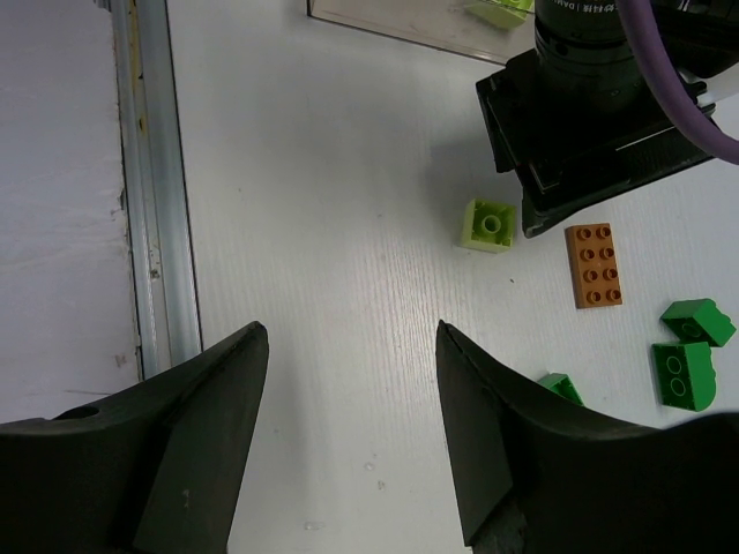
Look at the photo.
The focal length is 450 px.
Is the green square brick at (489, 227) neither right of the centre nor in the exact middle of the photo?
no
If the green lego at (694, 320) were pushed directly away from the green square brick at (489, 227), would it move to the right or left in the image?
right
